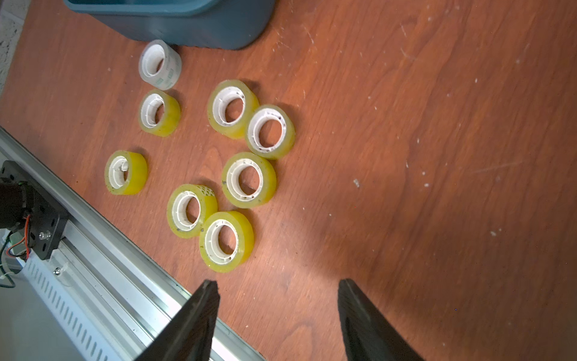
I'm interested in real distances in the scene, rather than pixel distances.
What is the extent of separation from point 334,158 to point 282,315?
12.9 cm

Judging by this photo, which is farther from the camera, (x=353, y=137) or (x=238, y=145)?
(x=238, y=145)

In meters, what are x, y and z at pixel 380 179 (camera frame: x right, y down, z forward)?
(0.075, 0.001, 0.152)

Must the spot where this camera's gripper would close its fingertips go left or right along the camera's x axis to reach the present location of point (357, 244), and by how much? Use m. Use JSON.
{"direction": "right", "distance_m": 0.058}

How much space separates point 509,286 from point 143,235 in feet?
1.03

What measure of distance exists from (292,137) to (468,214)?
13.2 centimetres

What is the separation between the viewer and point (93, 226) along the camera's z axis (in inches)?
10.29

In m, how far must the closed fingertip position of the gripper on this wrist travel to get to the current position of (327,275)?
0.08

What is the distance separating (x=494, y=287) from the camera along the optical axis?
126 mm

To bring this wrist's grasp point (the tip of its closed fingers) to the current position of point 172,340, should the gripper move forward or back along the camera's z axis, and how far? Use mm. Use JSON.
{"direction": "back", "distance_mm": 41}

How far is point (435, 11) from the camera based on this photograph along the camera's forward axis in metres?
0.15

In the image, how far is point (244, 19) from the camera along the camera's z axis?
6.83 inches

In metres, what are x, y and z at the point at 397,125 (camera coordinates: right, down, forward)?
(0.087, -0.037, 0.152)

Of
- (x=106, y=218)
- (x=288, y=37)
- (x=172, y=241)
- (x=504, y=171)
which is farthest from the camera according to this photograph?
(x=106, y=218)

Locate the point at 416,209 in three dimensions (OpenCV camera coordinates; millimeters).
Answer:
(96, 20, 143)

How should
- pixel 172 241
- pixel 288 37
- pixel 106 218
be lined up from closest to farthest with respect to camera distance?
pixel 288 37 → pixel 172 241 → pixel 106 218

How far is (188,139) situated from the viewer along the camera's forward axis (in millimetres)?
221

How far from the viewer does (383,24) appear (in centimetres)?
16.1

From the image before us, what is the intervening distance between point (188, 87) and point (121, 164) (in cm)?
11.9

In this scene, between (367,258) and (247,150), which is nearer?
(367,258)

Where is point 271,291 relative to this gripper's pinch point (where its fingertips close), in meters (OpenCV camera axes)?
(-0.009, 0.040, 0.079)

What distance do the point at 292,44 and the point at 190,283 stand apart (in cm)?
23.7

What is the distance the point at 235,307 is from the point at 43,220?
12.29 inches

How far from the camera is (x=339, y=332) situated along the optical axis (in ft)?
0.50

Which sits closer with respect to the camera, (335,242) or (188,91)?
(335,242)

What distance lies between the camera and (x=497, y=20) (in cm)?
13.7

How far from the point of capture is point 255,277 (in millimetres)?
180
